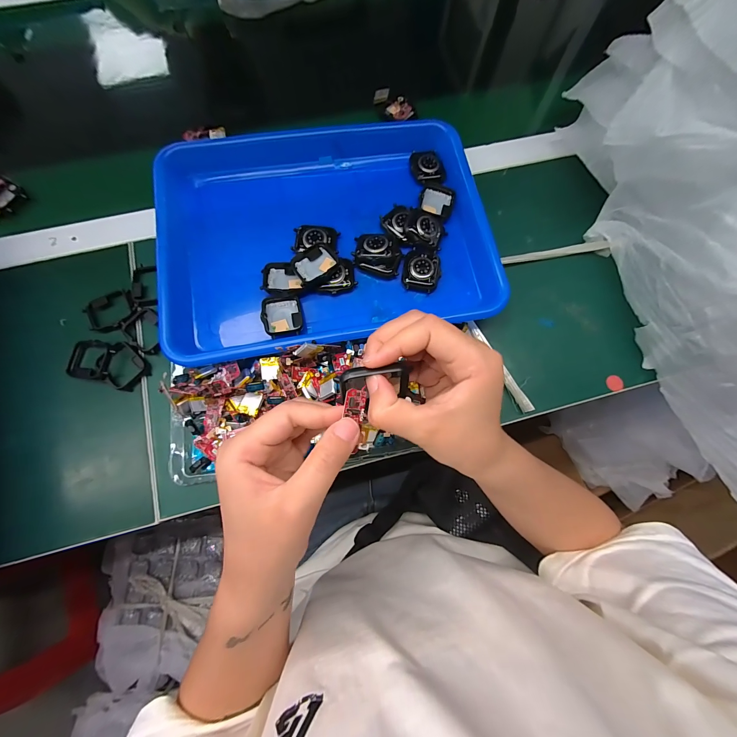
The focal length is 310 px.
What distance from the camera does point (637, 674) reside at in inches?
6.61

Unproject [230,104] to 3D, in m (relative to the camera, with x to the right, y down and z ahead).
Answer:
(-0.390, -0.746, 0.890)

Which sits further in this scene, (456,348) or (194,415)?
(194,415)

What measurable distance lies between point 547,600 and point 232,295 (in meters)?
0.366

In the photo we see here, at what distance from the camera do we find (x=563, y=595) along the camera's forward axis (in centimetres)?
23.6

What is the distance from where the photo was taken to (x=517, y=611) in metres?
0.211

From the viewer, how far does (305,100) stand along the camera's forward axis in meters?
1.863

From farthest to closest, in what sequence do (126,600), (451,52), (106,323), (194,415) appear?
(451,52) → (126,600) → (106,323) → (194,415)

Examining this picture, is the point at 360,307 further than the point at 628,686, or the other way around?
the point at 360,307

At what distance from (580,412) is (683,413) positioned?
0.391 meters

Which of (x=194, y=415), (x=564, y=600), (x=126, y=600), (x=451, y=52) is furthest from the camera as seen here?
(x=451, y=52)

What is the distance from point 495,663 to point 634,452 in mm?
658

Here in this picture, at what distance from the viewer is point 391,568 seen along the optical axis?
11.99 inches

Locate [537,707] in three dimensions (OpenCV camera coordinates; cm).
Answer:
(8.6, 17.3, 16.0)

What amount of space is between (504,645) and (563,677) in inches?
1.36

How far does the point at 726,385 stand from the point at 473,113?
6.125ft

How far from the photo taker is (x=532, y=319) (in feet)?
1.090

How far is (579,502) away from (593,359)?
0.148 m

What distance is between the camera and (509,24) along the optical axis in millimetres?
1253

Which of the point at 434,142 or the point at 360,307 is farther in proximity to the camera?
the point at 434,142

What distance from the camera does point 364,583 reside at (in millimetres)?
297

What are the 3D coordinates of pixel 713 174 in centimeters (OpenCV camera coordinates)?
(29.9, -16.9, 27.3)

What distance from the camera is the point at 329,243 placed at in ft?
1.058
